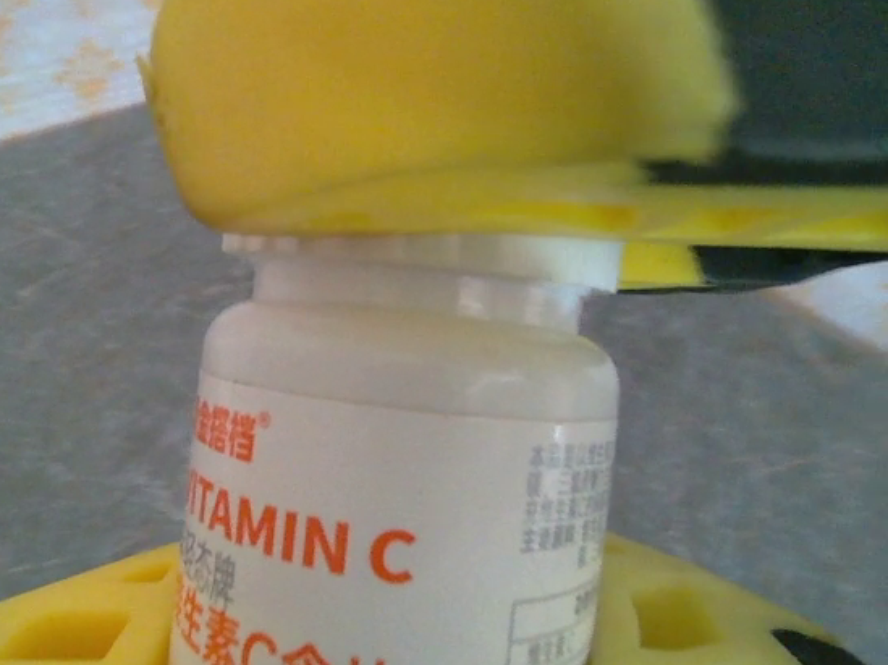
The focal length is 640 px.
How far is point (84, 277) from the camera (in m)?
0.411
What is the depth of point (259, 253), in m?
0.064
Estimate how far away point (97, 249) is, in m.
0.431
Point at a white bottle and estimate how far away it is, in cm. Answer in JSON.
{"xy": [400, 474], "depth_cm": 5.4}
